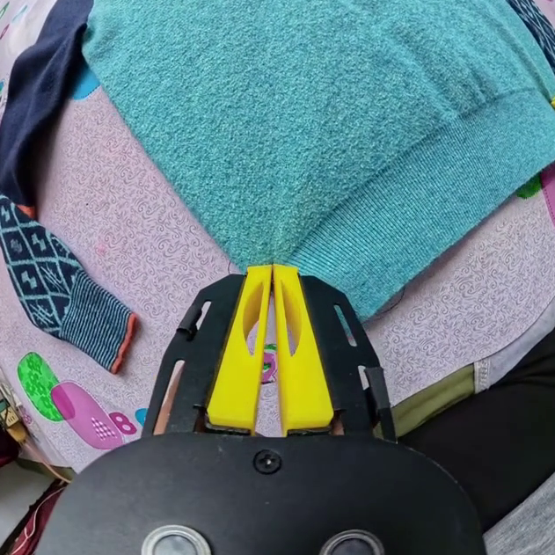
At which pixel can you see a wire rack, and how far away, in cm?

can't see any wire rack

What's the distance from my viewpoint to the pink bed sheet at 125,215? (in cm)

20.3 cm

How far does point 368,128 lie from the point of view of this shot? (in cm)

15.5 cm

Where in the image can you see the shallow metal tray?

not in frame

